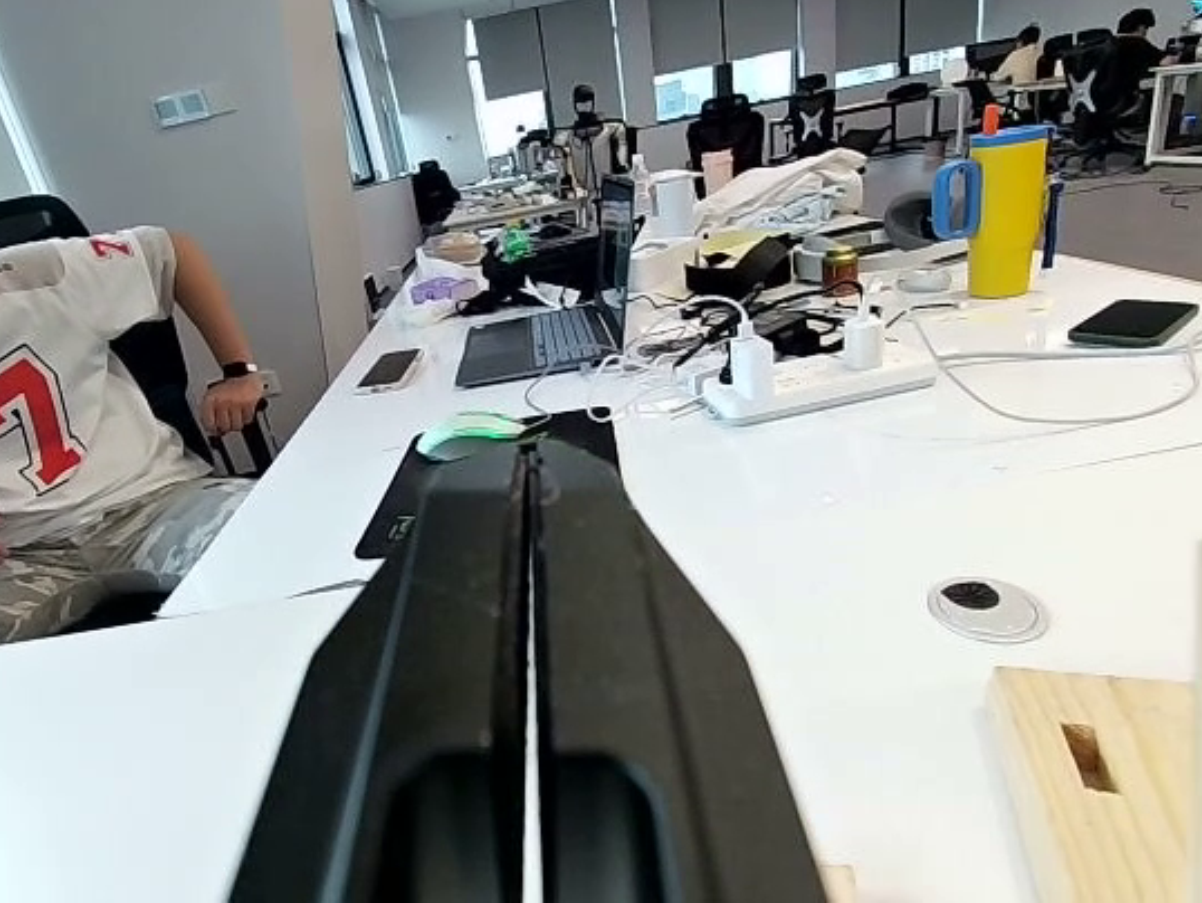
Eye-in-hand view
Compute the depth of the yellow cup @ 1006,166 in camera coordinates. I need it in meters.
About 0.835 meters.
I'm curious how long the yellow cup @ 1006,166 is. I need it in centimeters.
About 20.2 centimeters.
